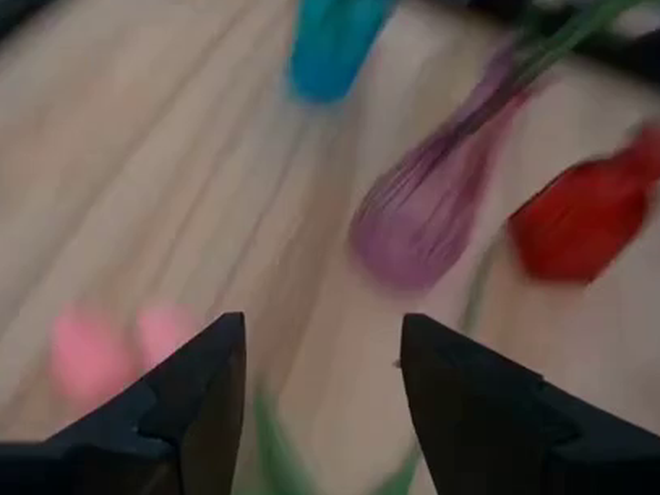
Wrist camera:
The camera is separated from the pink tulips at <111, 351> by 23 cm.
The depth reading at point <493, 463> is 7 cm.
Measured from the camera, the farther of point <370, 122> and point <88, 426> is point <370, 122>.
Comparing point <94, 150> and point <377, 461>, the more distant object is point <94, 150>.
